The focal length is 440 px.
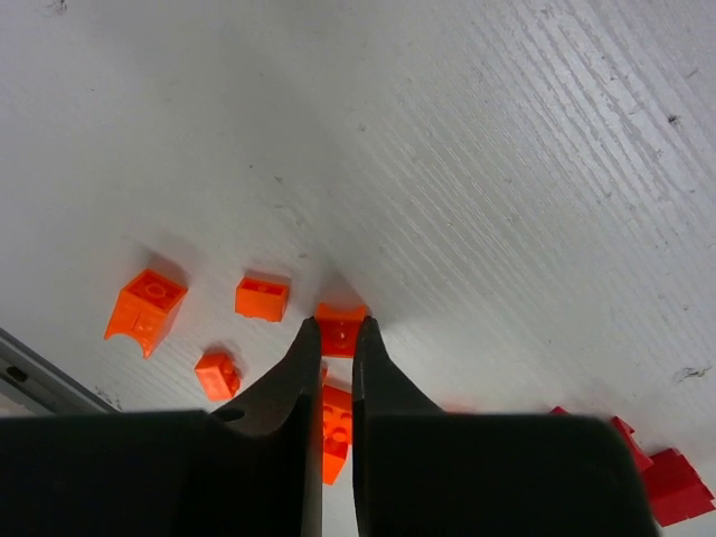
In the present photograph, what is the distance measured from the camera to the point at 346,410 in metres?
0.075

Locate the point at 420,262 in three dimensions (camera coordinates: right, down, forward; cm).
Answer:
(1.9, -0.3, 14.0)

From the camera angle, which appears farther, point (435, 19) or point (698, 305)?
point (698, 305)

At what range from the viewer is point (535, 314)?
14.5 centimetres

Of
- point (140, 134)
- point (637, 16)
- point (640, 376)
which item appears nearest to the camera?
point (637, 16)

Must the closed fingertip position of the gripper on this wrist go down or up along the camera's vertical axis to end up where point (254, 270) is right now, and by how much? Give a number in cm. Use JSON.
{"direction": "up", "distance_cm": 2.0}

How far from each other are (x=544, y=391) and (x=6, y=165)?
196 millimetres

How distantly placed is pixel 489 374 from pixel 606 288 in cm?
4.9

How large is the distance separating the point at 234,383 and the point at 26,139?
104mm

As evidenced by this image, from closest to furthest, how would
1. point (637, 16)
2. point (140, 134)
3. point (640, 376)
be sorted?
point (637, 16) < point (140, 134) < point (640, 376)

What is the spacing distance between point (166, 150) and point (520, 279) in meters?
0.116

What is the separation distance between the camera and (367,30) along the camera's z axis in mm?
112

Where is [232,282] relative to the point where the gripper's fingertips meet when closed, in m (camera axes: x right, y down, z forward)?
(-0.038, -0.016, 0.001)

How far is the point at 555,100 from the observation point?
0.115 m

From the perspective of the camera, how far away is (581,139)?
119 mm

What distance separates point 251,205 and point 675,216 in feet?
0.411

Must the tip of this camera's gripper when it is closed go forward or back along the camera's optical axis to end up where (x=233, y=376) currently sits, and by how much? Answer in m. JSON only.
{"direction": "forward", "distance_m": 0.018}

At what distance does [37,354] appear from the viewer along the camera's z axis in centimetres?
17.5

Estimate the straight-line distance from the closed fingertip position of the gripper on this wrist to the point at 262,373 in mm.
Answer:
42

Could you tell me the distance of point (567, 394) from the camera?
0.159m

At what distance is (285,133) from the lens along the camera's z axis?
12.6 cm

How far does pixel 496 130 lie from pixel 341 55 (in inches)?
1.81

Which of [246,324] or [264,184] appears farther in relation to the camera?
[246,324]

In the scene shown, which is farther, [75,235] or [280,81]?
[75,235]

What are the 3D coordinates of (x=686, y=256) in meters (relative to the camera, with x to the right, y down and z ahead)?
(0.098, -0.005, 0.131)

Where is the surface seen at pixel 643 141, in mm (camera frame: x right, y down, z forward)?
(76, -35, 118)

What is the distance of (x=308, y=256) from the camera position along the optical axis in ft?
0.470
